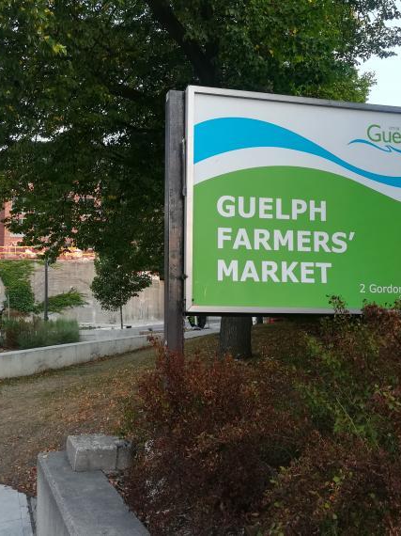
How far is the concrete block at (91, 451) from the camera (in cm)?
405.9
